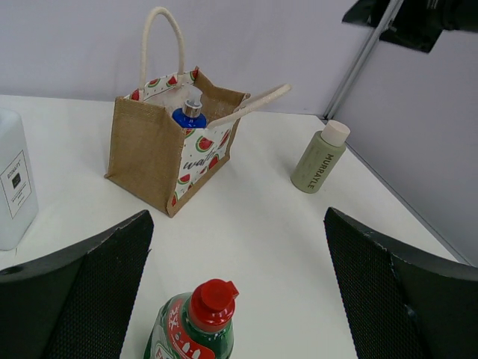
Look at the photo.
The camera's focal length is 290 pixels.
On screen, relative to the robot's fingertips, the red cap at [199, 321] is lower.
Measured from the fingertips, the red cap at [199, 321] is 8.4 centimetres away.
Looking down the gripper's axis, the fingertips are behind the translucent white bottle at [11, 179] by 12.1 centimetres.
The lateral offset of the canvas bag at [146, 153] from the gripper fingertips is 14.1 centimetres left.
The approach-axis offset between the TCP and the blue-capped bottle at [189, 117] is 28.2 centimetres.
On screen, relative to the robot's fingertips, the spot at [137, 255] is lower.
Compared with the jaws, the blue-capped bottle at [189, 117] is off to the left.
